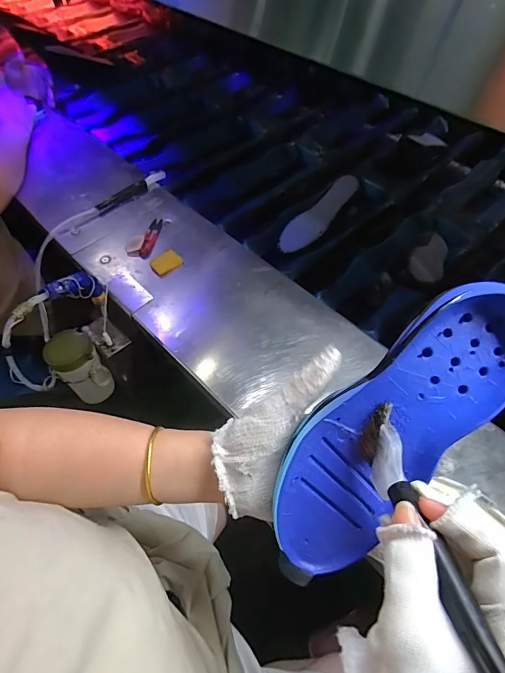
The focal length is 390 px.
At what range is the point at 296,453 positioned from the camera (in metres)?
0.28

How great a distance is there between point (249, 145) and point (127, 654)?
109.2 centimetres

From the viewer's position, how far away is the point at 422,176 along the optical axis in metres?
0.90

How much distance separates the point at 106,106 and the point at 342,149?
0.66m

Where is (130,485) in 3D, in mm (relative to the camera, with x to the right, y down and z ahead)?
(-95, 116, 308)

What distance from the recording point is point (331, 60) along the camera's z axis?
122.7 cm

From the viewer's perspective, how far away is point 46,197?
830 millimetres

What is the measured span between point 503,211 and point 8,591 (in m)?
1.02

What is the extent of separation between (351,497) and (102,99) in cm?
125.6

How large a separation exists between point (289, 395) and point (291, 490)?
0.07 m

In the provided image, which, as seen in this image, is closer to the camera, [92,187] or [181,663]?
[181,663]

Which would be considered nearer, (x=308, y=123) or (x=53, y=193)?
(x=53, y=193)

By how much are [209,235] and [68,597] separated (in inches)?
25.26

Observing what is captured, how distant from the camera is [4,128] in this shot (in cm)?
86.3

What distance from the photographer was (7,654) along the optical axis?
152mm

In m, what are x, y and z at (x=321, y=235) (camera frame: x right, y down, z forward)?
(0.137, -0.199, 0.777)

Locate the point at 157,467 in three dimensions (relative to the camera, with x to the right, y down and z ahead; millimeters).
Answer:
(-76, 105, 314)

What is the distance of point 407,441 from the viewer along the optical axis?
0.900ft

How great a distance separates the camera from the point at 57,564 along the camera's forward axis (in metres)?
0.20

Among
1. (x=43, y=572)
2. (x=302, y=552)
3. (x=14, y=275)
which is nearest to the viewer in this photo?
(x=43, y=572)

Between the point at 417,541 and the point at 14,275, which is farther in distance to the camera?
the point at 14,275

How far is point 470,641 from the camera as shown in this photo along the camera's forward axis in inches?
6.90

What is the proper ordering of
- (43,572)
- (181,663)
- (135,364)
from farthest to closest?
(135,364)
(181,663)
(43,572)
